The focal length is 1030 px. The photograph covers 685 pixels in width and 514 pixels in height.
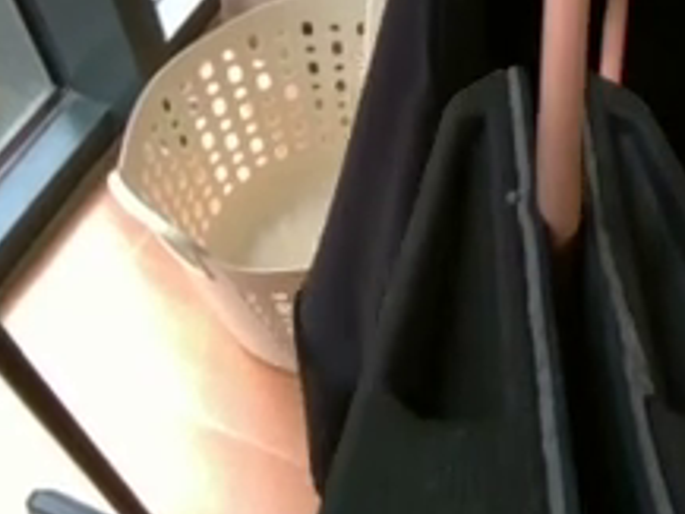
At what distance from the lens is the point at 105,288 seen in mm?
1511

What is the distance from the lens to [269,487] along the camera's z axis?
130.7cm

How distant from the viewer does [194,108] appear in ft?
4.42

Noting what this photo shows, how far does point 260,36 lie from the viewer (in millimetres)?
1337

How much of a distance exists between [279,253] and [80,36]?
1.373 feet

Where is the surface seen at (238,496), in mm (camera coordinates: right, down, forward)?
(-121, 288, 1306)

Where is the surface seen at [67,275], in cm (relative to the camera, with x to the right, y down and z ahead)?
(-38.6, 2.2, 153.4)

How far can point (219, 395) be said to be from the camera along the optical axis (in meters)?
1.39

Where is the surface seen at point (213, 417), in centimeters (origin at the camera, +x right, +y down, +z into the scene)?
(-16.0, 20.2, 137.2)

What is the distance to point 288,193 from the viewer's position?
1.51m

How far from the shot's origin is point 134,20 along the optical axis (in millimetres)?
1438

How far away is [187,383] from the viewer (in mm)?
1405

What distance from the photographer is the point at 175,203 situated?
4.531 ft
